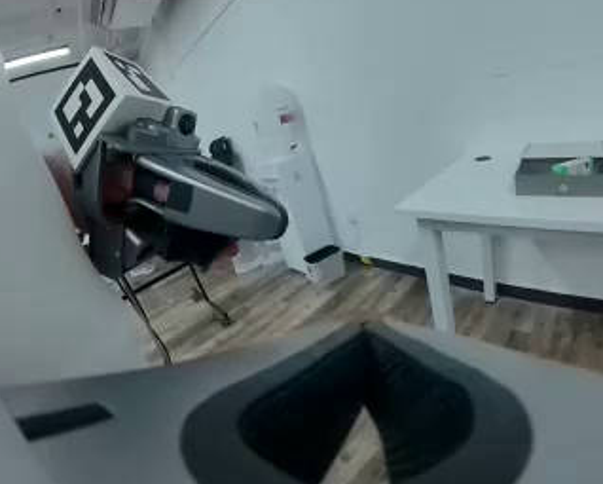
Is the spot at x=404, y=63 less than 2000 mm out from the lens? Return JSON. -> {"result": true}
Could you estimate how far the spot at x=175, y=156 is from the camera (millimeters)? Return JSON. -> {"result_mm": 209}
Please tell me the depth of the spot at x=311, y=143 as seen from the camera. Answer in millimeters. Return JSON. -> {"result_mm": 1663}
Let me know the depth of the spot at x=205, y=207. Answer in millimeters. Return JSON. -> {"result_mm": 182}
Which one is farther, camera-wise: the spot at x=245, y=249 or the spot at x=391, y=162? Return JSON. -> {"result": "spot at x=245, y=249"}
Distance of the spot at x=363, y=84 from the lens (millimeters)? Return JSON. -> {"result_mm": 1186}
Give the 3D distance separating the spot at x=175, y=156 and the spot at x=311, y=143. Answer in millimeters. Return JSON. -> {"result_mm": 1554}
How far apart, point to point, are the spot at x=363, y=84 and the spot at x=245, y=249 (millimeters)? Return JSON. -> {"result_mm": 1430}
